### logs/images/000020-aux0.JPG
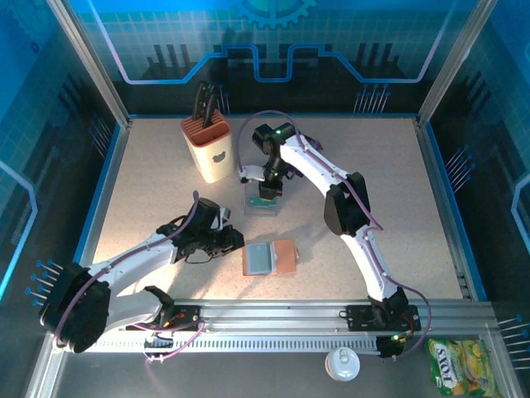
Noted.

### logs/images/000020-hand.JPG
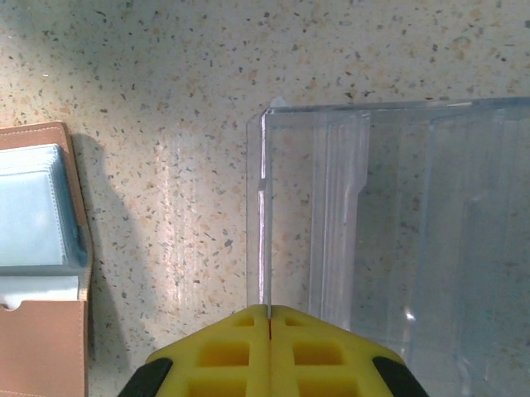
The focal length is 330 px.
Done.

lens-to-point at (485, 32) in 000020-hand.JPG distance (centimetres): 12.8
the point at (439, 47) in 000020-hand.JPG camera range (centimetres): 13.2
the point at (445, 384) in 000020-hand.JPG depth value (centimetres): 15.3
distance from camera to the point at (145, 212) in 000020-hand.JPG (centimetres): 17.6
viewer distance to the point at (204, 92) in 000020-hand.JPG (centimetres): 15.8
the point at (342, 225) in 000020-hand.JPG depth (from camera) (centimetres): 15.2
